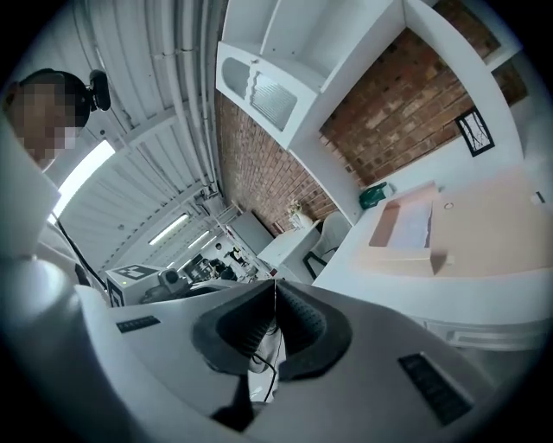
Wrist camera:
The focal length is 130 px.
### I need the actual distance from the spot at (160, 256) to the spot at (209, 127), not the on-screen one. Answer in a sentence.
The direct distance between the spot at (160, 256) and the spot at (209, 127) works out to 441 centimetres.

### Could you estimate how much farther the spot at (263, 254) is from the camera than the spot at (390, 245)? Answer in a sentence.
The extra depth of the spot at (263, 254) over the spot at (390, 245) is 149 centimetres.

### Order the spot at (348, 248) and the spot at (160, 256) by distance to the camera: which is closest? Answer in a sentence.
Of the spot at (160, 256) and the spot at (348, 248), the one nearer the lens is the spot at (348, 248).

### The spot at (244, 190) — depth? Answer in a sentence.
From the lens, the spot at (244, 190) is about 230 centimetres away.

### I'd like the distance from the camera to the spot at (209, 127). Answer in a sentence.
The spot at (209, 127) appears at a camera distance of 149 centimetres.

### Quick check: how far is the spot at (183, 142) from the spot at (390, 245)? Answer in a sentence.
The distance of the spot at (183, 142) from the spot at (390, 245) is about 268 centimetres.

